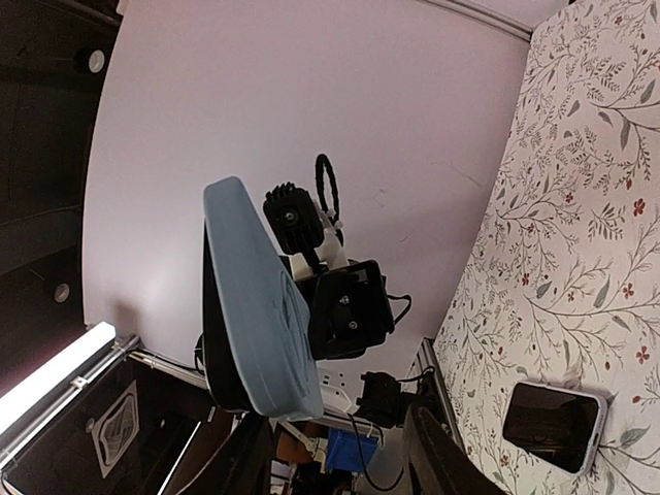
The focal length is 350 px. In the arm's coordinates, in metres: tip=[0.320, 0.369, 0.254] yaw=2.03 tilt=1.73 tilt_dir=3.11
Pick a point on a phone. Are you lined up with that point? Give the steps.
Phone: at (555, 423)
Where the gripper would land if lowered vertically: (336, 426)
Error right in the picture ≈ -0.039 m (as if seen from straight overhead; perspective puts the point's pixel right of the landing spot)
Error up in the picture ≈ 0.178 m
Picture right, in the arm's axes = (cos(yaw), sin(yaw)) = (cos(2.03), sin(2.03)) = (-0.443, 0.896)
Picture up, in the arm's axes = (-sin(yaw), cos(yaw)) = (-0.896, -0.443)
Move = error right × picture right + error up × picture up = -0.039 × (-0.443, 0.896) + 0.178 × (-0.896, -0.443) = (-0.142, -0.114) m
New position = tip + move = (0.320, 0.369) + (-0.142, -0.114) = (0.178, 0.255) m
Distance to move = √((-0.142)² + (-0.114)²) = 0.182 m
Lined up (within 0.02 m)? 0.182 ≥ 0.02, so no
